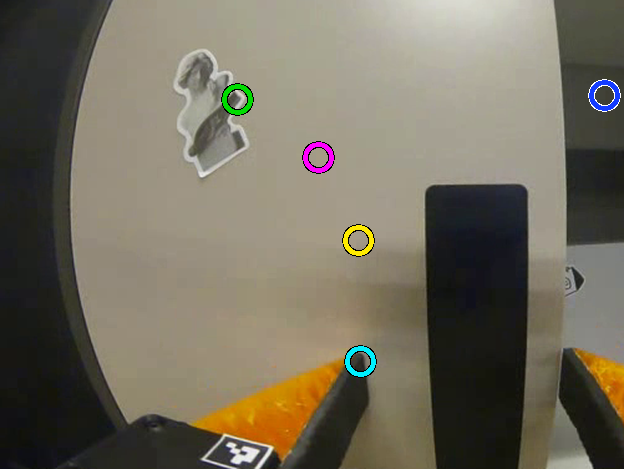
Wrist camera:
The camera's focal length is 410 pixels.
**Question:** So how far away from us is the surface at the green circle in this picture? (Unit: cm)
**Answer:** Roughly 16.8 cm from the viewpoint.

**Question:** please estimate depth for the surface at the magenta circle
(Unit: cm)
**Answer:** Approximately 15.8 cm.

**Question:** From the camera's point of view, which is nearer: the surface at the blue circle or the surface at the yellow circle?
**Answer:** Closer: the surface at the yellow circle

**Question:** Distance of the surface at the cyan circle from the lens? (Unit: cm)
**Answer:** Approximately 15.9 cm.

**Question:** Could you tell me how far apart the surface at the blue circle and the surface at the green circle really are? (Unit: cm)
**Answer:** About 38.7 cm.

